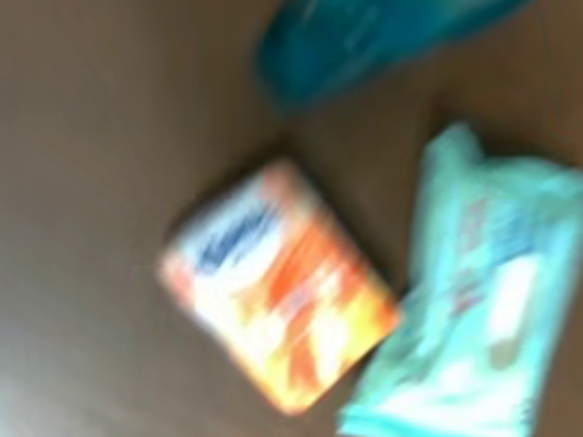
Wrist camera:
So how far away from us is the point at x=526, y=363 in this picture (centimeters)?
Approx. 25.3 cm

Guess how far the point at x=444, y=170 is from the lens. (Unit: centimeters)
Approx. 25.8 cm

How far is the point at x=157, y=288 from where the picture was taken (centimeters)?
Approx. 26.2 cm

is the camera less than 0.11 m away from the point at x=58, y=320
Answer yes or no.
No

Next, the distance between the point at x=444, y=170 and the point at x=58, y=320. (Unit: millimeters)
Approx. 147 mm

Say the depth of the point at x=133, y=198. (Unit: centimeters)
Approx. 25.9 cm

